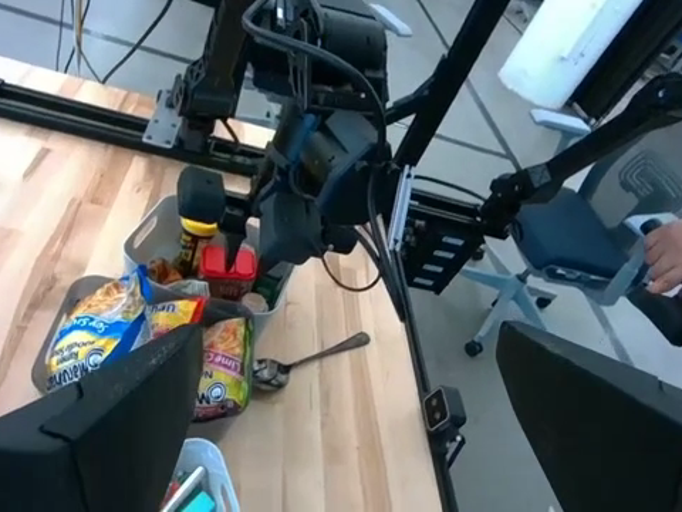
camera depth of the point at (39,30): 243 cm
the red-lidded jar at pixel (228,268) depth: 51 cm
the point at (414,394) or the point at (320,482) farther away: the point at (414,394)
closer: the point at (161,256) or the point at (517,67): the point at (161,256)
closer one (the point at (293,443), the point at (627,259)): the point at (293,443)
